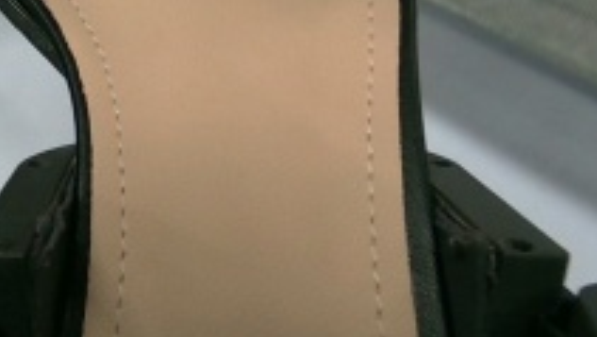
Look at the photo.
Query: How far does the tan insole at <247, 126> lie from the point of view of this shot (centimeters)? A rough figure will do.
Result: Around 8 centimeters
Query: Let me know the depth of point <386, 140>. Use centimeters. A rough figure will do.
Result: Around 8 centimeters
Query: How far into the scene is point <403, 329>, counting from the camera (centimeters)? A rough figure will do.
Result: Around 7 centimeters
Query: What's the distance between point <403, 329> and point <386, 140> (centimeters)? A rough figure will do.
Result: Around 2 centimeters
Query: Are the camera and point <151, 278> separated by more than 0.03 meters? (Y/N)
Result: Y
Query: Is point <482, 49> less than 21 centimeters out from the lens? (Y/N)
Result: N
